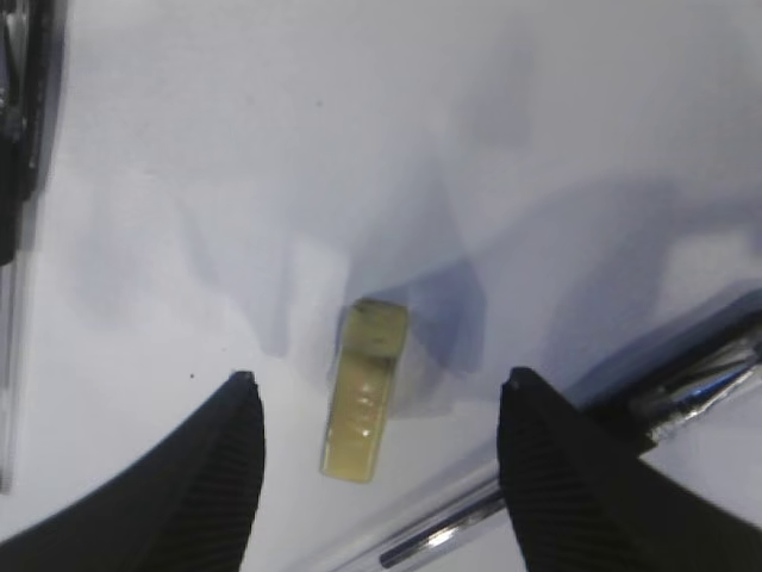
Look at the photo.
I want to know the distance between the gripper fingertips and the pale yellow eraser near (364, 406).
It's 0.006 m.
